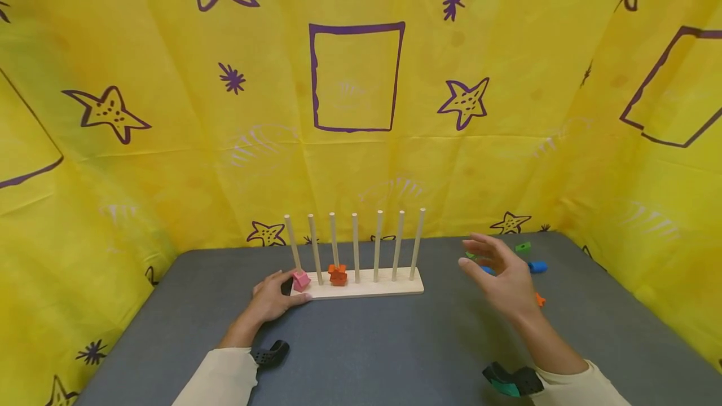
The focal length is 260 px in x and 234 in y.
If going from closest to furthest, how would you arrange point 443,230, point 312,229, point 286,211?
point 312,229, point 286,211, point 443,230

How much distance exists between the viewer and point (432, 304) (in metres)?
0.55

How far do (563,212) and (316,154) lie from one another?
65.7 cm

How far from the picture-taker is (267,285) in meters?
0.49

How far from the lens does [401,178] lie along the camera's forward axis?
23.22 inches

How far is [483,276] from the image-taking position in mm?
353

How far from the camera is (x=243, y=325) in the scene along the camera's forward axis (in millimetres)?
423

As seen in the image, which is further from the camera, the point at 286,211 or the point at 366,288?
the point at 286,211

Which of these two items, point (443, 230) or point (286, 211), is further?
point (443, 230)

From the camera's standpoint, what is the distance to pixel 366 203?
0.60 metres

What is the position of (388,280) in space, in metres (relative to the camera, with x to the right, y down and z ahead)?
(0.051, 0.190, 0.570)

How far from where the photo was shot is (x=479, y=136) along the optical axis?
1.776ft

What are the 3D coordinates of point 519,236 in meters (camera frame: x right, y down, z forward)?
(0.425, 0.105, 0.722)

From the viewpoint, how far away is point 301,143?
512 mm

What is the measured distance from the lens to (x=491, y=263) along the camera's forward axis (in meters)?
0.43

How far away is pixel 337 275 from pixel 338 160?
10.21 inches

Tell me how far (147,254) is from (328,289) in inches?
16.97

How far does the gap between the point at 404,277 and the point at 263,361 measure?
1.019 ft

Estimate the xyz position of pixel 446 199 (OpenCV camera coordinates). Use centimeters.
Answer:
(19.7, -0.6, 63.2)

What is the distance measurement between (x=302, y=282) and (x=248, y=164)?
288 millimetres

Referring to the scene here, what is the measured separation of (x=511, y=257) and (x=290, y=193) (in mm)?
446

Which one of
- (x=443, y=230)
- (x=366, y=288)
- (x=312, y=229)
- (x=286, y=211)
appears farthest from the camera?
(x=443, y=230)

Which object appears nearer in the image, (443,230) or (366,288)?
(366,288)
